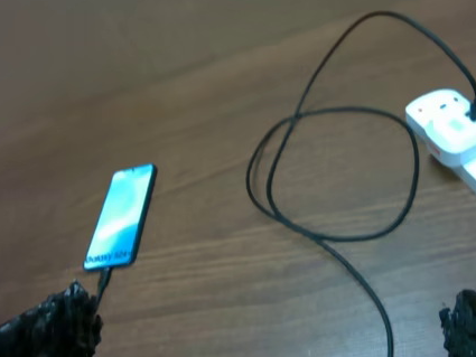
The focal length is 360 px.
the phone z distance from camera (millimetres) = 488
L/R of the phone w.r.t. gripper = left
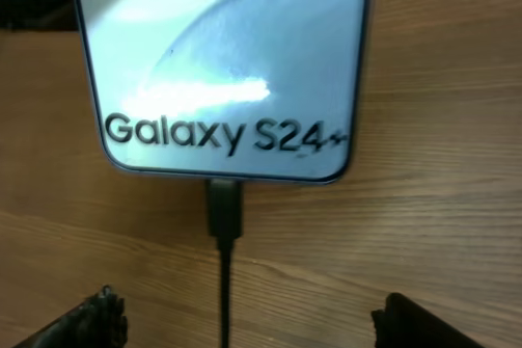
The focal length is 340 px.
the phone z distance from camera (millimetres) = 88
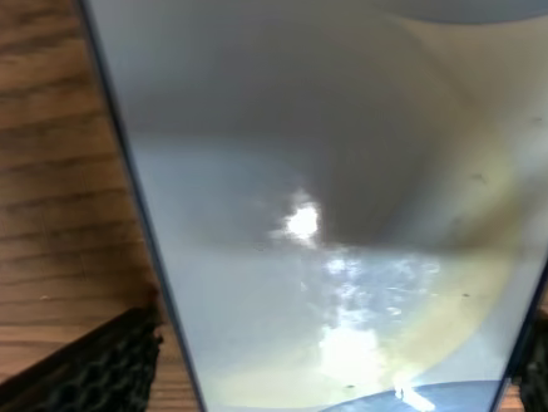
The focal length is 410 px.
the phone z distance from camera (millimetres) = 67
